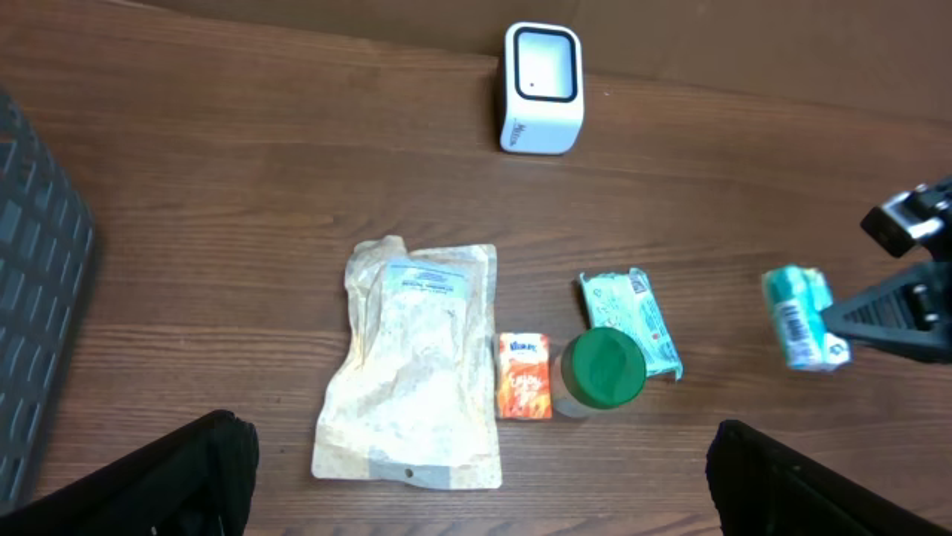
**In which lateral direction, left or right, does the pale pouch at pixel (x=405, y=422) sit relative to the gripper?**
Left

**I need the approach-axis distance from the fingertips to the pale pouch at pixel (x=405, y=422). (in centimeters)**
23.6 cm

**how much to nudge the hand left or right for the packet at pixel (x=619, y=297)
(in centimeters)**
Right: 14.5 cm

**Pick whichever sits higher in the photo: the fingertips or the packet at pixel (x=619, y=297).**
The packet at pixel (x=619, y=297)

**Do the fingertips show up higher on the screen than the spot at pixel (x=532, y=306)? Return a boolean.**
False

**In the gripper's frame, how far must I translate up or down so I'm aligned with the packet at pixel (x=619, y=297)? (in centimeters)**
Down: 17.1 cm

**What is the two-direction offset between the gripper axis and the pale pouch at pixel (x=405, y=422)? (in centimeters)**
Left: 6.1 cm, down: 22.0 cm

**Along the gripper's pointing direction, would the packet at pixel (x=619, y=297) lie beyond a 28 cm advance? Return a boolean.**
True

